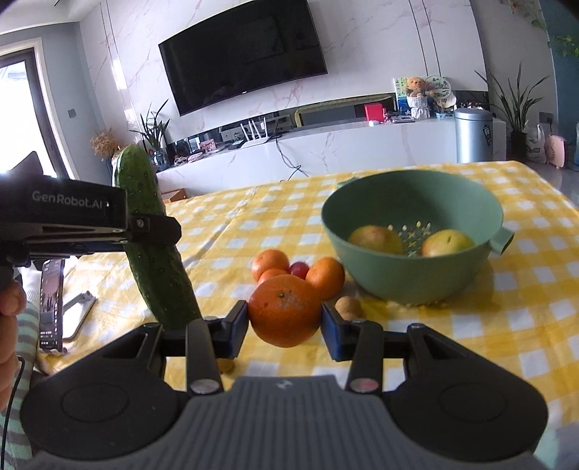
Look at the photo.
Distance from camera: which is greater, the green colander bowl @ 398,278 or the large orange @ 284,307? Answer in a sentence.
The farther one is the green colander bowl.
Could you figure out which of the small brown round fruit @ 348,306 and the stand @ 75,316 is farther away? Tell me briefly.
the stand
What's the depth of point 389,253 in this frame? A rough figure will do. Tell me briefly.
About 244 mm.
Give the 3D distance separating the stand @ 75,316 and the green colander bowl @ 398,278. A rough figure will do. Tell me briefly.
Around 496 mm.
Could you estimate how far point 474,157 is from the camera? A rough figure will do. Tell me briefly.
Roughly 1224 mm from the viewpoint.
I'd like the distance from the camera to point 340,189. A rough figure will do. Tell me briefly.
Depth: 319 mm.
What is the distance between the camera and point 434,97? A rough figure will do. Answer in a sentence.
The depth is 1437 mm.
Depth to point 368,89, please. A rough figure will do. Answer in a sentence.
I'd say 1596 mm.
